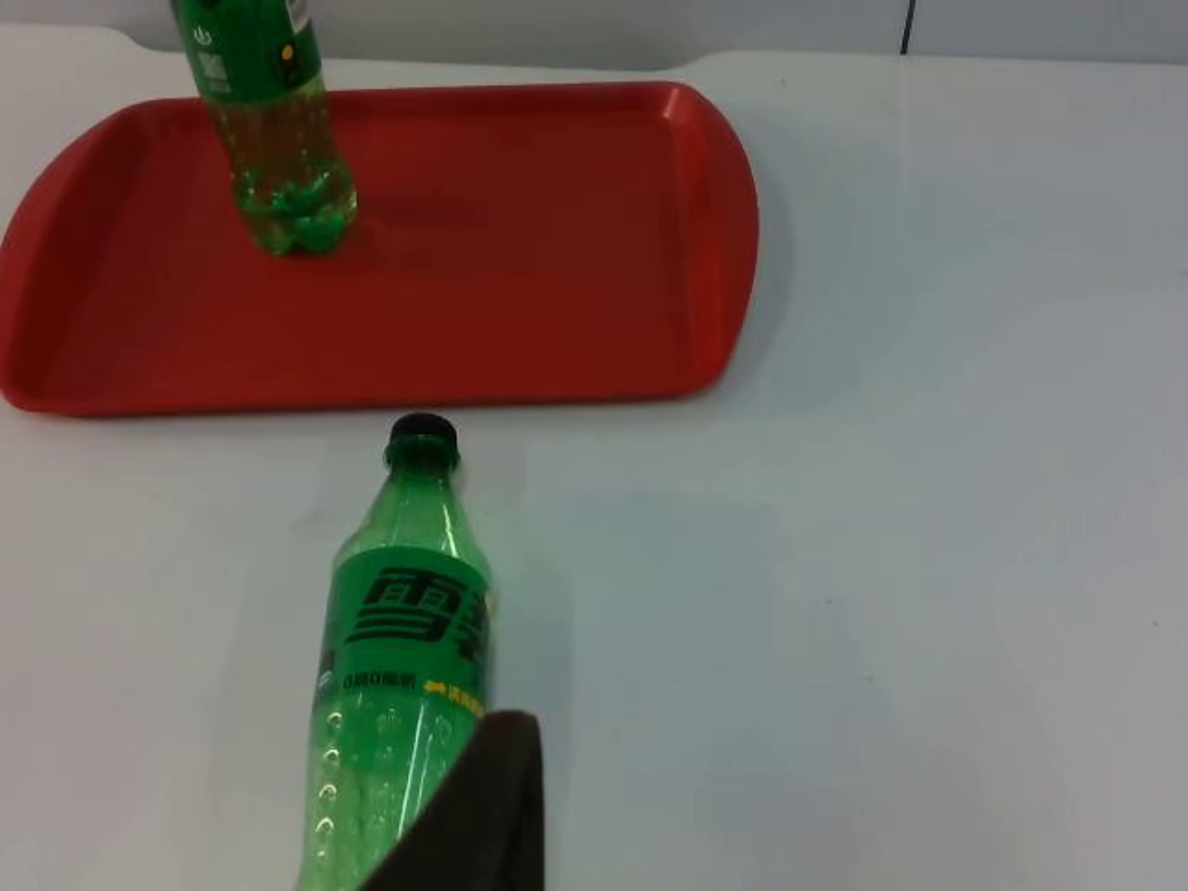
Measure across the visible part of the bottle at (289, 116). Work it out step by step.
Physical span ≈ 5.4 cm
Edge pixels: (219, 133), (327, 107)
Apparent span = √((327 - 219)² + (133 - 107)²) = 111 px
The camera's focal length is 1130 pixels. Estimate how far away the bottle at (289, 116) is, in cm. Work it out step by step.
Distance = focal length · physical span / apparent span = 1130 · 5.4 / 111 = 55.0 cm
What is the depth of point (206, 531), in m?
0.495
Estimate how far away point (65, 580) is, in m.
0.482
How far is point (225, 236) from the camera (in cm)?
62.7
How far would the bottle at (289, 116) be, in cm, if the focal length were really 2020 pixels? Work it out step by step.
Distance = focal length · physical span / apparent span = 2020 · 5.4 / 111 = 98.3 cm
